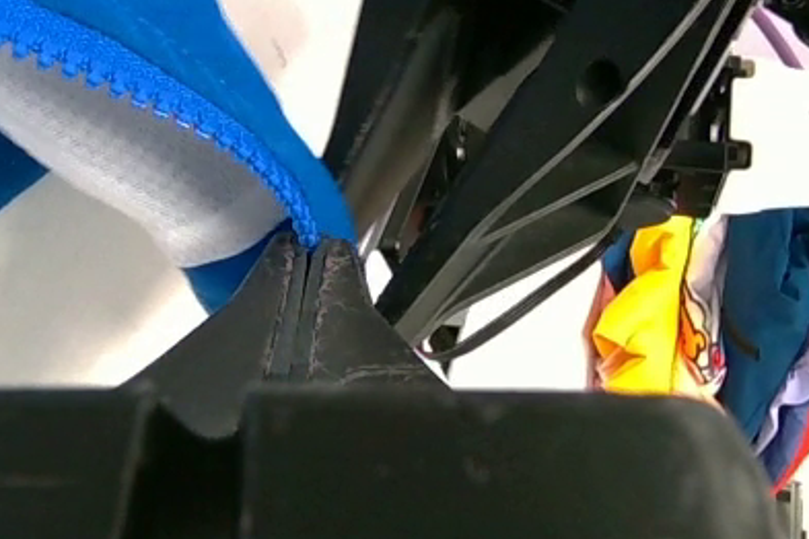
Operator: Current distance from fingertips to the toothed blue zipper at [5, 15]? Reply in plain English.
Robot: 6.7 centimeters, roughly.
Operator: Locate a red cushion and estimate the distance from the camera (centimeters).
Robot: The camera can't see the red cushion from here.
